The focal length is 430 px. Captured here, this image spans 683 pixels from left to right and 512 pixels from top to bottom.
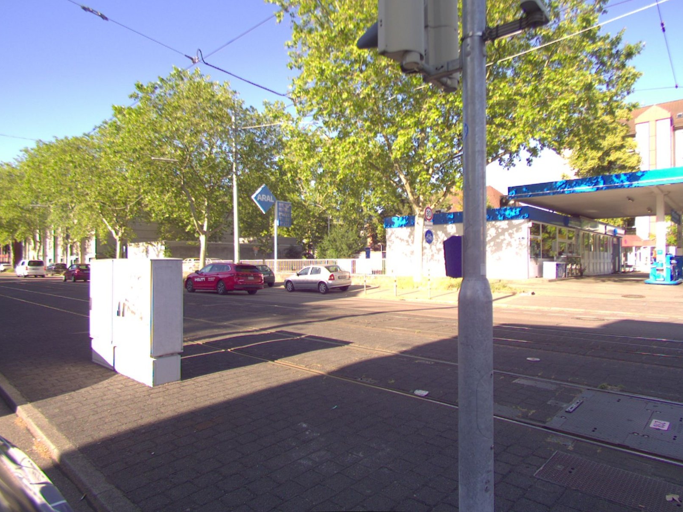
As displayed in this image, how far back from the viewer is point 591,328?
8.36m

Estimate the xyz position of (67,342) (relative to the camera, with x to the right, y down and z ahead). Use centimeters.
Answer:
(-478, 148, 768)

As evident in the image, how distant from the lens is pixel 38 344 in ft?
25.2

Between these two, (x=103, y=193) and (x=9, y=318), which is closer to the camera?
(x=9, y=318)

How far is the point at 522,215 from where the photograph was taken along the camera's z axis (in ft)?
73.2

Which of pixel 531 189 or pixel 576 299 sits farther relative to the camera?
pixel 531 189

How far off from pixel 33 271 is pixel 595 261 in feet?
177

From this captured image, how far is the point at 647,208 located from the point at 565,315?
21.2m

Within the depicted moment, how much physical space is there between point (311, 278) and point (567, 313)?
41.0 feet

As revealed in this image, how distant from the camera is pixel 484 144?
1.87 meters

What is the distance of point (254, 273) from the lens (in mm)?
18881

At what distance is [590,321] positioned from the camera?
9.61 metres

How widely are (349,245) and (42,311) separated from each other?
20.8m

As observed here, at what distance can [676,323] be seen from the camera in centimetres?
971

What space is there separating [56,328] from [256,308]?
5.02 m

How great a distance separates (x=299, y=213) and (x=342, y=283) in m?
41.3

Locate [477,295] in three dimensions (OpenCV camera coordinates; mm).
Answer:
(5790, 1601, 17755)

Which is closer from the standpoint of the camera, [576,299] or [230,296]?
[576,299]

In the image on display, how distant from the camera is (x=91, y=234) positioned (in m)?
53.0

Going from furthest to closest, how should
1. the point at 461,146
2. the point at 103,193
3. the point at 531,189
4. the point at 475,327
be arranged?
the point at 103,193
the point at 531,189
the point at 475,327
the point at 461,146

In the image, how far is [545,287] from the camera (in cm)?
1905

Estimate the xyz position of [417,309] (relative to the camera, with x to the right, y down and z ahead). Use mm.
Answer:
(2344, 1594, 12992)

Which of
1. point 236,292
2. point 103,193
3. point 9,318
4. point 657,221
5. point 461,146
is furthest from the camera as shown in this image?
point 657,221
